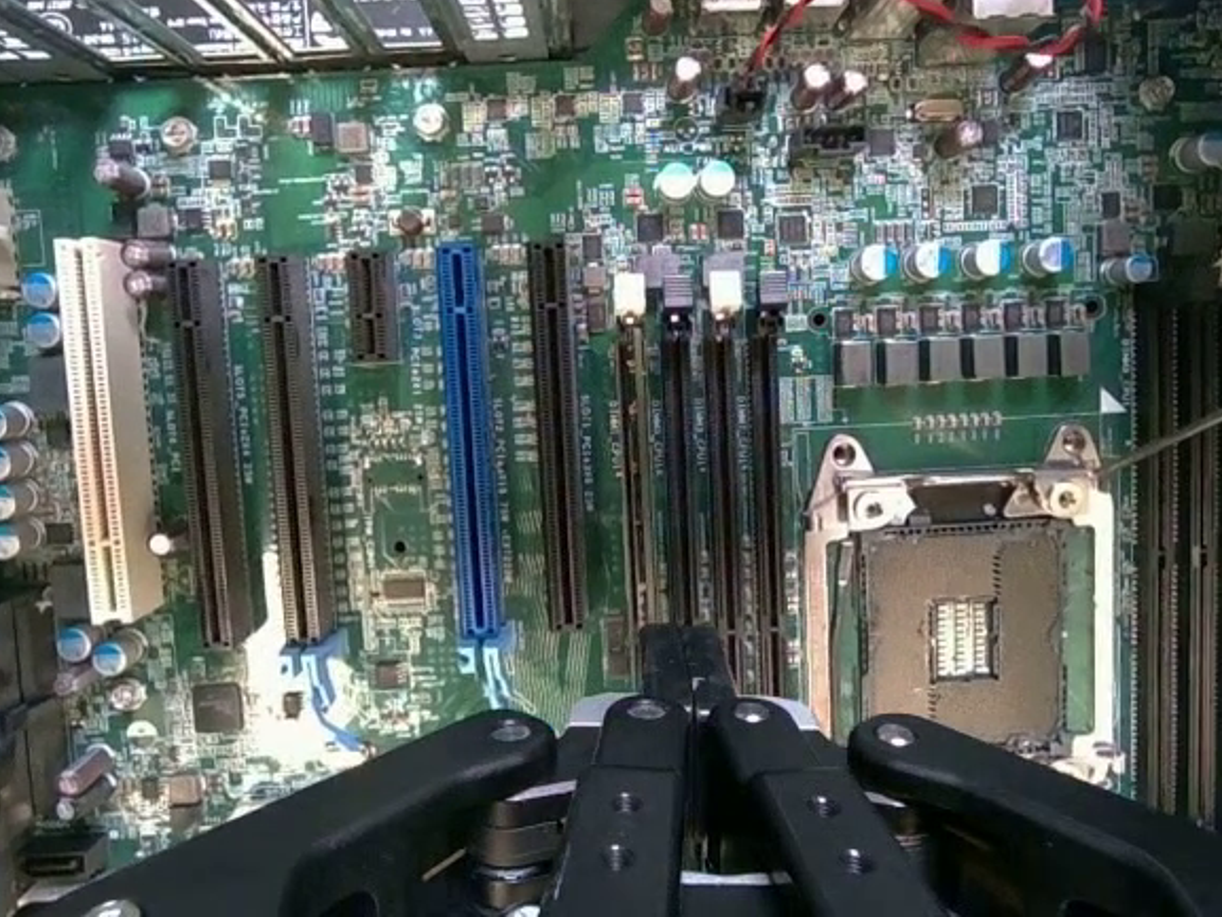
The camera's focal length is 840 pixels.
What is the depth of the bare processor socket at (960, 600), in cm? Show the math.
Physical span ≈ 7.7 cm
Endpoints: (805, 598), (1112, 602)
Span in pixels = √((1112 − 805)² + (602 − 598)²) = 307 px
Depth = focal length × physical span ÷ span in pixels = 840 × 7.7 ÷ 307 = 21.1 cm
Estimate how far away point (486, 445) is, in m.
0.20
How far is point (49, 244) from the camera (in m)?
0.19
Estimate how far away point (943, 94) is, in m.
0.20
